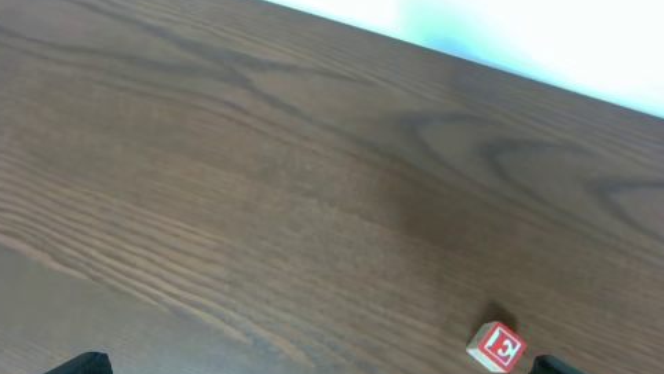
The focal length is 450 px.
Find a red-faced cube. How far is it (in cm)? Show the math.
Position in the image: (496, 347)
Edge pixels: (483, 365), (510, 330)
Size in pixels = √((510 - 483)² + (365 - 330)²) = 44 px
Real size ≈ 3.6 cm
Distance = focal length × real size / size in pixels = 450 × 3.6 / 44 = 36.8 cm
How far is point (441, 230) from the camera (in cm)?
42.3
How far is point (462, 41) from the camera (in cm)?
48.1
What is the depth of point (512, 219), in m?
0.426
